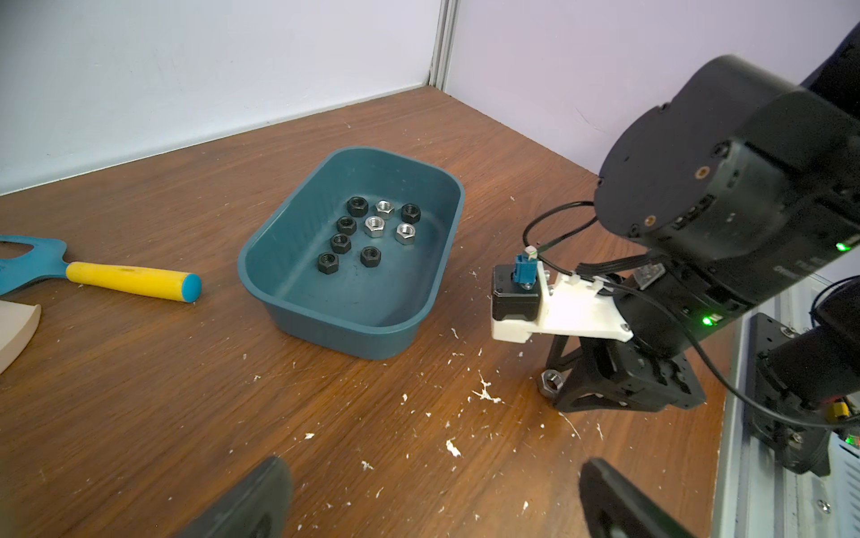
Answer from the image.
The horizontal offset in the image from the tool tip to the teal storage box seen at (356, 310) is 7.5 cm left.
Measured at the fingertips, my distance to the silver nut seen at (404, 234) is 30.4 cm.
Centering the tool tip on the black nut seen at (371, 254) calls for a sideways translation of 6.9 cm left.
